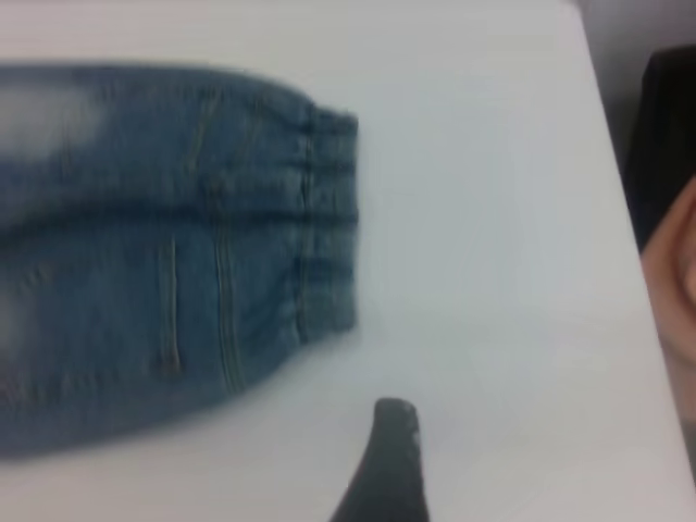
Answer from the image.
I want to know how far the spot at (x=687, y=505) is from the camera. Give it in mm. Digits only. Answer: 390
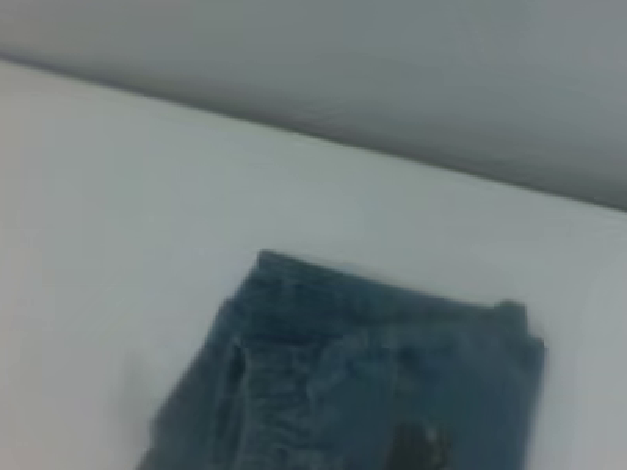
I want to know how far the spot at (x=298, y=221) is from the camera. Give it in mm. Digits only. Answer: 815
